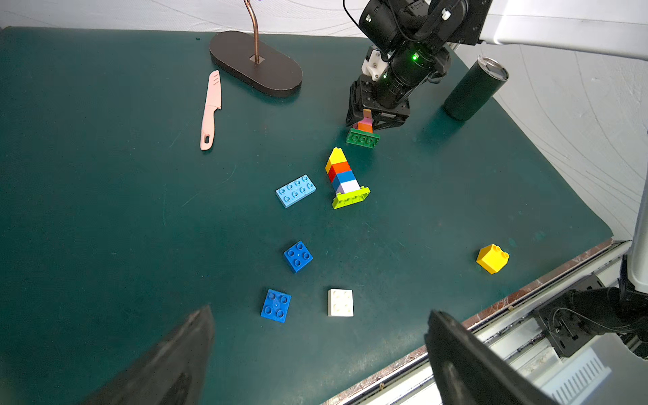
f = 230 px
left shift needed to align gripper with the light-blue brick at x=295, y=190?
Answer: Yep.
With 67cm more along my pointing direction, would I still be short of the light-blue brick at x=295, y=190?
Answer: Nope.
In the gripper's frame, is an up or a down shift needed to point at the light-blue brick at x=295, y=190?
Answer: Down.
